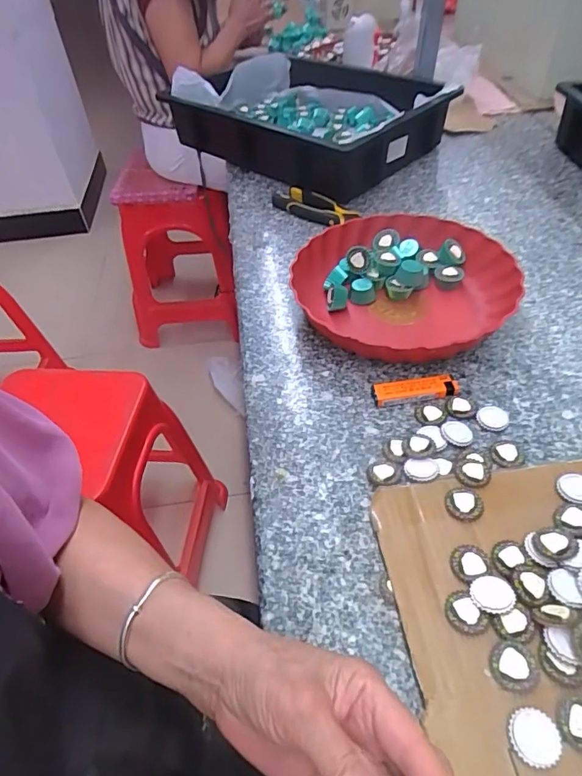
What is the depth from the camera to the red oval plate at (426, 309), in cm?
55.5
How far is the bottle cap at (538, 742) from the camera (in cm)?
28.1
